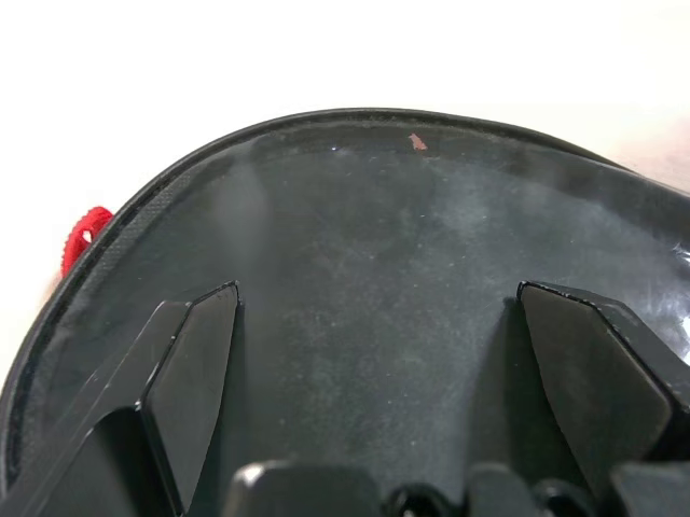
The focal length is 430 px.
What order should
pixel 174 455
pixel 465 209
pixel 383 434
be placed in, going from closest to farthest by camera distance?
pixel 174 455
pixel 383 434
pixel 465 209

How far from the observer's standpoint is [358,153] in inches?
5.49

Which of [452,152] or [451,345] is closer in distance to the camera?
[451,345]

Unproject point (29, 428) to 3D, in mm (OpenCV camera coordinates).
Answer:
(-64, 34, 85)

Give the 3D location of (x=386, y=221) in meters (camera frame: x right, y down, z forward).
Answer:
(0.012, -0.012, 0.125)

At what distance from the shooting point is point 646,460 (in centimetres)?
6.1

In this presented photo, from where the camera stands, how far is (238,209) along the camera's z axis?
0.126 meters

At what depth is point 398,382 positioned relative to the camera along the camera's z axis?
9.6 centimetres

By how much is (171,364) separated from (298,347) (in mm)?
39

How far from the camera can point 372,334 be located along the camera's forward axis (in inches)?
4.08

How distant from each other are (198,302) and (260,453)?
0.033 m

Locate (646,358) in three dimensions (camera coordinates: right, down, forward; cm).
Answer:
(4.6, 1.5, 6.4)

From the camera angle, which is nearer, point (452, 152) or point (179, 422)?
point (179, 422)

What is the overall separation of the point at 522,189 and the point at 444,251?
36 mm

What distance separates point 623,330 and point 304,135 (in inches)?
4.27

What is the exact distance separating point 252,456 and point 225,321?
30 mm

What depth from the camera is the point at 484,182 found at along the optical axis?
13.2cm

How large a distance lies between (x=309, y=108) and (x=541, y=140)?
0.090 m

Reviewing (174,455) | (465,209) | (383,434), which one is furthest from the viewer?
(465,209)

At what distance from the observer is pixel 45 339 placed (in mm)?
95

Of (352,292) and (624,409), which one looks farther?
(352,292)

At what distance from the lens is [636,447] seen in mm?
63

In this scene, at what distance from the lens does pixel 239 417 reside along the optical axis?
0.294 ft
